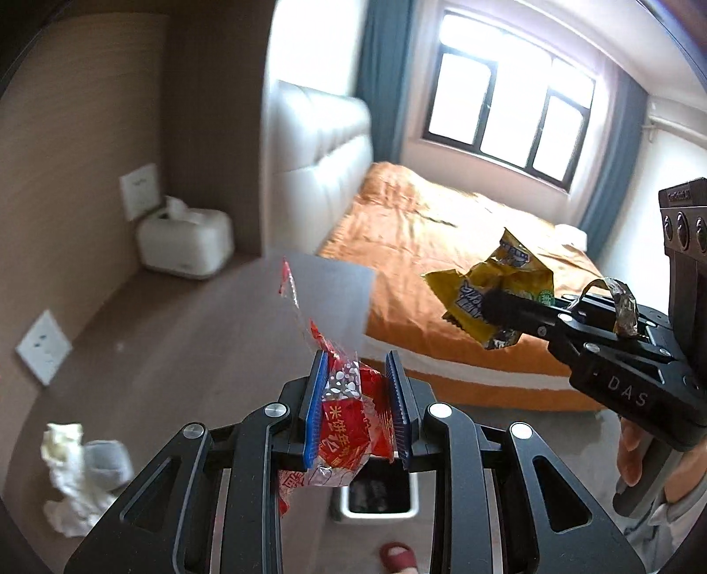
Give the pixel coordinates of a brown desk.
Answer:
(x=186, y=336)
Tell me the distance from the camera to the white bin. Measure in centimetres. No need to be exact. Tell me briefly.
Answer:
Close to 72 cm.
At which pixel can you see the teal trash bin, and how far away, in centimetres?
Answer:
There isn't a teal trash bin in this view.
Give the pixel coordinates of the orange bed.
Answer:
(x=442, y=247)
